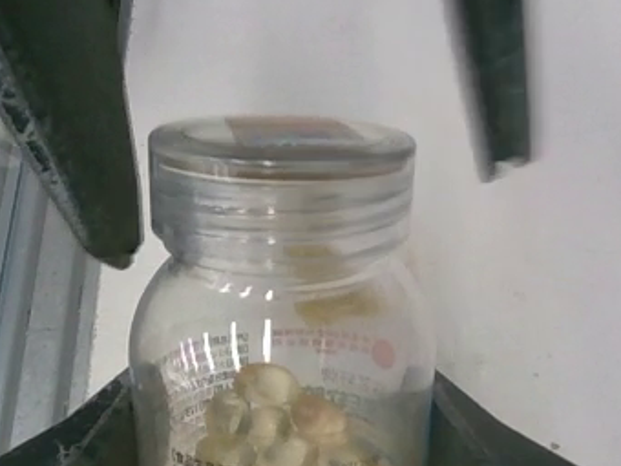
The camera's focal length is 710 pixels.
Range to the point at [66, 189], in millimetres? 104 millimetres
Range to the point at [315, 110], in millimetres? 438 millimetres
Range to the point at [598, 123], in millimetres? 410 millimetres
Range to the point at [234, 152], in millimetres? 93 millimetres
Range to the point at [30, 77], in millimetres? 100 millimetres
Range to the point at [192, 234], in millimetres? 95 millimetres
